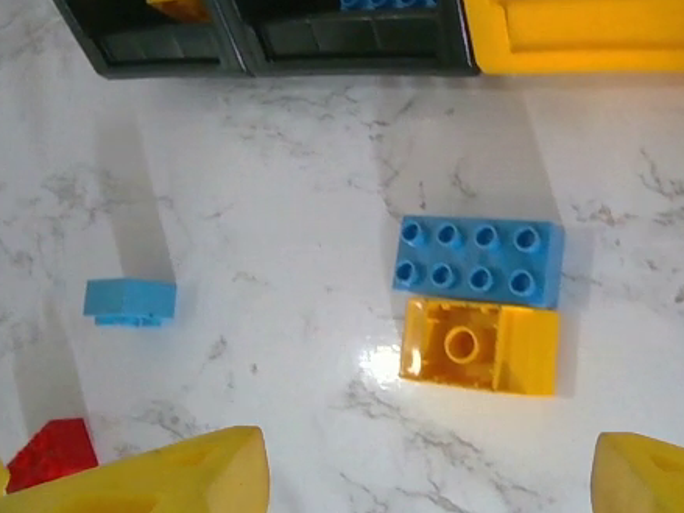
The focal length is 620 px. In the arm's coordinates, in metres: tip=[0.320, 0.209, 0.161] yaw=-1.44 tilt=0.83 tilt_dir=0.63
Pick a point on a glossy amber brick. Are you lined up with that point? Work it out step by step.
Glossy amber brick: at (482, 348)
Going straight down, the gripper lands at: (619, 426)
Gap right in the picture ≈ -0.043 m
Gap up in the picture ≈ 0.027 m
Picture right, in the arm's axes = (cos(yaw), sin(yaw)) = (cos(-1.44), sin(-1.44)) = (0.130, -0.991)
Picture up, in the arm's axes = (-sin(yaw), cos(yaw)) = (0.991, 0.130)
Move = gap right × picture right + gap up × picture up = -0.043 × (0.130, -0.991) + 0.027 × (0.991, 0.130) = (0.021, 0.046) m
Target = tip + move = (0.320, 0.209) + (0.021, 0.046) = (0.341, 0.255) m
Distance to move = √(0.021² + 0.046²) = 0.051 m
Lined up (within 0.02 m)? 0.051 ≥ 0.02, so no
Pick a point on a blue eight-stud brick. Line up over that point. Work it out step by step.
Blue eight-stud brick: at (477, 261)
Going straight down, the gripper lands at: (619, 426)
Gap right in the picture ≈ -0.045 m
Gap up in the picture ≈ 0.060 m
Picture right, in the arm's axes = (cos(yaw), sin(yaw)) = (cos(-1.44), sin(-1.44)) = (0.130, -0.991)
Picture up, in the arm's axes = (-sin(yaw), cos(yaw)) = (0.991, 0.130)
Move = gap right × picture right + gap up × picture up = -0.045 × (0.130, -0.991) + 0.060 × (0.991, 0.130) = (0.054, 0.052) m
Target = tip + move = (0.320, 0.209) + (0.054, 0.052) = (0.374, 0.261) m
Distance to move = √(0.054² + 0.052²) = 0.075 m
Lined up before moving (within 0.02 m)? 0.075 ≥ 0.02, so no
